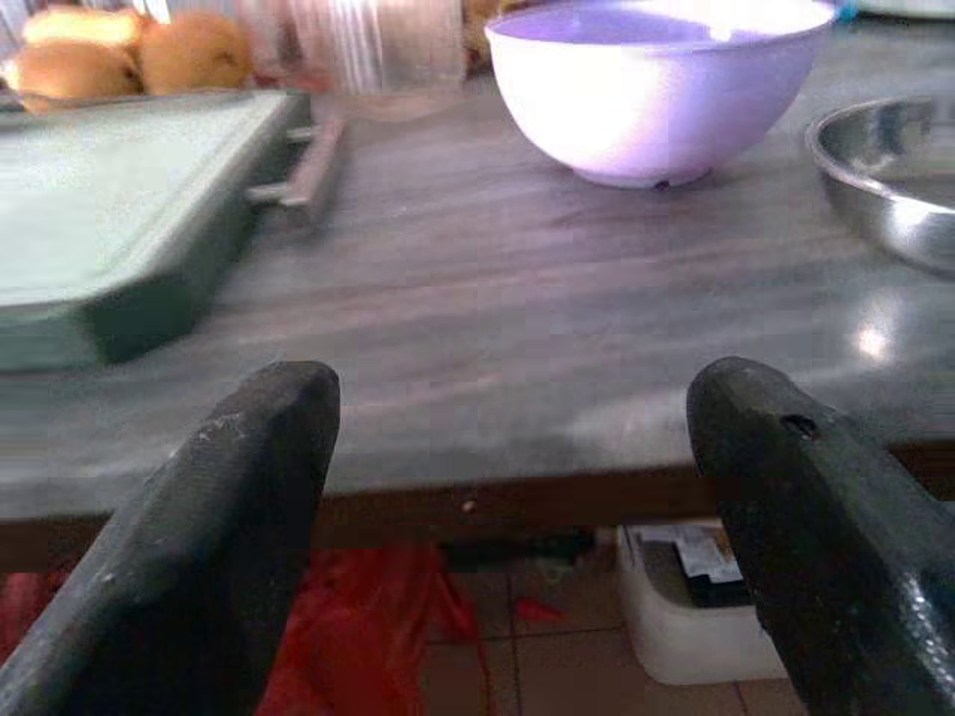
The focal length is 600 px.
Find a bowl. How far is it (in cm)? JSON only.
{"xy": [649, 90], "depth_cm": 20.5}
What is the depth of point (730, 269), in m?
0.20
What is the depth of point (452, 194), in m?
0.27
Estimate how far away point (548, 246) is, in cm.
22.4
